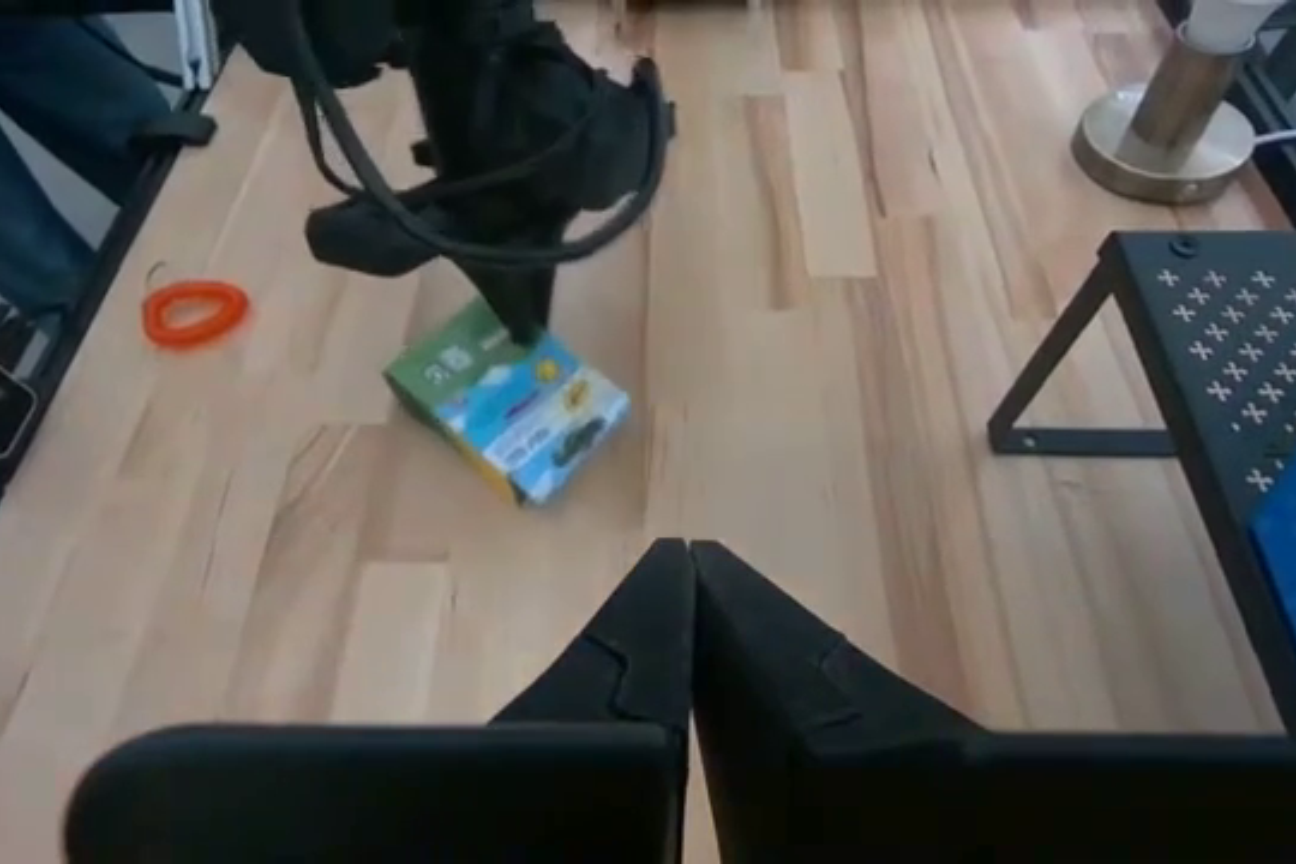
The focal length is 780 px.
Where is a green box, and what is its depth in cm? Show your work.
Location: (517, 404)
Edge pixels: (458, 447), (553, 339)
Size in the image = √((553 − 458)² + (447 − 339)²) = 144 px
Real size ≈ 7.6 cm
Distance from the camera = focal length × real size / size in the image = 780 × 7.6 / 144 = 41.2 cm
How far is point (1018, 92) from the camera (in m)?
0.542
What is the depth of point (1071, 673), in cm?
32.9
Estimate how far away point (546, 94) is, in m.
0.315
